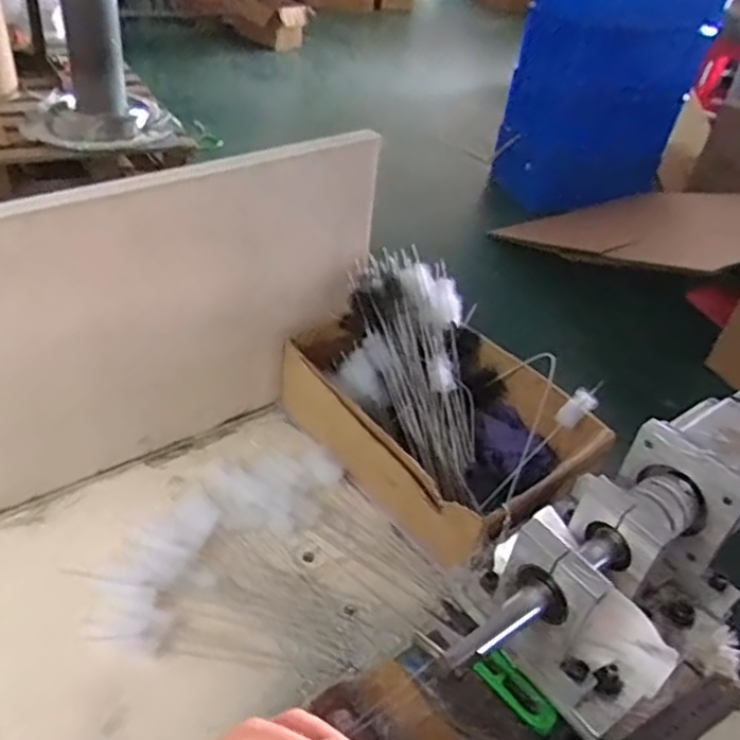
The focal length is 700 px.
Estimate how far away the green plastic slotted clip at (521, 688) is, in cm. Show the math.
Edge pixels: (483, 657), (553, 730)
Physical size ≈ 7.0 cm
Apparent size = √((553 - 483)² + (730 - 657)²) = 101 px
Depth = focal length · physical size / apparent size = 700 · 7.0 / 101 = 48.5 cm
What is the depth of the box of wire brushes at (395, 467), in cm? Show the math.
Edge pixels: (316, 324), (518, 516)
Physical size ≈ 27.0 cm
Apparent size = √((518 - 316)² + (516 - 324)²) = 279 px
Depth = focal length · physical size / apparent size = 700 · 27.0 / 279 = 67.7 cm
